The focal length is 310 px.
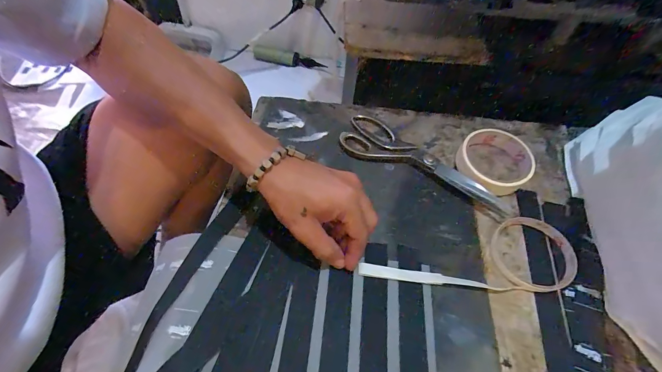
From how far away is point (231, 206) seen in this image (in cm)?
35.8

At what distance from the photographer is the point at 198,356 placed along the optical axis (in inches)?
10.53

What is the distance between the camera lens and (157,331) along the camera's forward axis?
27.8cm

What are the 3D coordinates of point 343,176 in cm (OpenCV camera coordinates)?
(1.1, -0.9, 29.3)

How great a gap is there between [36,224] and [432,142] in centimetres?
44.9

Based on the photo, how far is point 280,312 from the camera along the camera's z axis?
0.30m

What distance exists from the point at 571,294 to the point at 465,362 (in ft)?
0.46

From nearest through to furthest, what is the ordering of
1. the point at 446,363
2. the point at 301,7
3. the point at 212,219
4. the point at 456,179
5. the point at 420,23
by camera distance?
the point at 446,363
the point at 212,219
the point at 456,179
the point at 420,23
the point at 301,7

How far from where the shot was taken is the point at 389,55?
1.626 ft

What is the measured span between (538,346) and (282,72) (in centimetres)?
108.0

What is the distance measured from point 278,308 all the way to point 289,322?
1.7 centimetres

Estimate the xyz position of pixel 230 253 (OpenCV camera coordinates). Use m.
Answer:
(-0.108, 0.071, 0.325)

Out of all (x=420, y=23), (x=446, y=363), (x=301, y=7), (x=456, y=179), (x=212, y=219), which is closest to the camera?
(x=446, y=363)

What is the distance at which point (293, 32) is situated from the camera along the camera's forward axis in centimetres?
111.5

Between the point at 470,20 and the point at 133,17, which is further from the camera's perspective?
the point at 470,20

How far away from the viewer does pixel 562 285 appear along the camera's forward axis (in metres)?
0.33

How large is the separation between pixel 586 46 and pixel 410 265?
378 millimetres

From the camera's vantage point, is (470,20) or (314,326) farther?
(470,20)

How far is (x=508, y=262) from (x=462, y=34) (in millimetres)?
318

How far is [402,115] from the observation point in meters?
0.46

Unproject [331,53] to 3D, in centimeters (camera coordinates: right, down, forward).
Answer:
(-0.1, -46.8, 107.1)

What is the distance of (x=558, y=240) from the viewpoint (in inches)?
14.12

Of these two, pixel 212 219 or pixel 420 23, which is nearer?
pixel 212 219
